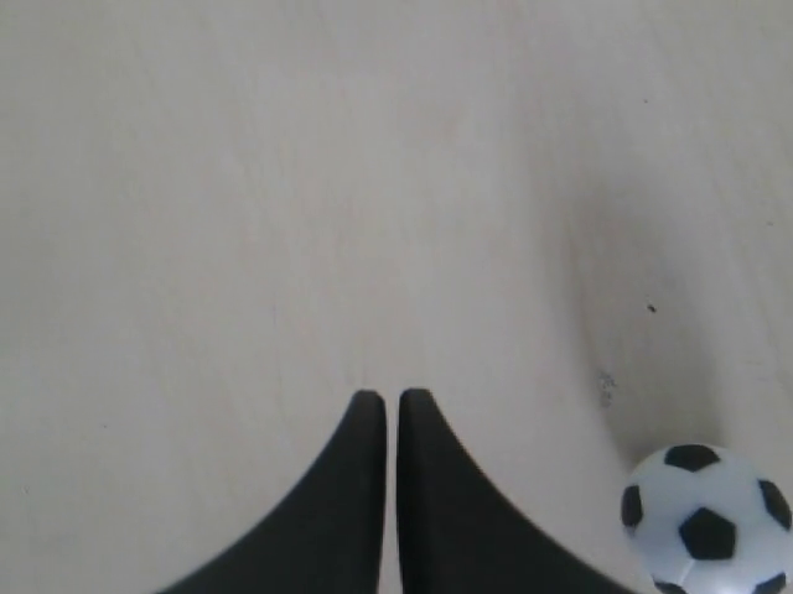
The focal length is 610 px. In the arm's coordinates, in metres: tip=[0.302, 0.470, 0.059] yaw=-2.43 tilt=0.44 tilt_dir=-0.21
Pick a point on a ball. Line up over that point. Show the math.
Ball: at (706, 522)
Where the gripper would land: (438, 384)
Gap right in the image ≈ 0.061 m
Gap up in the image ≈ -0.017 m
Image right, in the arm's axes = (cos(yaw), sin(yaw)) = (cos(-2.43), sin(-2.43)) = (-0.757, -0.653)
Image up, in the arm's axes = (-sin(yaw), cos(yaw)) = (0.653, -0.757)
Move = gap right × image right + gap up × image up = 0.061 × (-0.757, -0.653) + (-0.017) × (0.653, -0.757) = (-0.057, -0.027) m
New position = tip + move = (0.302, 0.470) + (-0.057, -0.027) = (0.245, 0.443) m
Length of the move = √((-0.057)² + (-0.027)²) = 0.063 m
Lined up to begin with (within 0.02 m)? 0.063 ≥ 0.02, so no
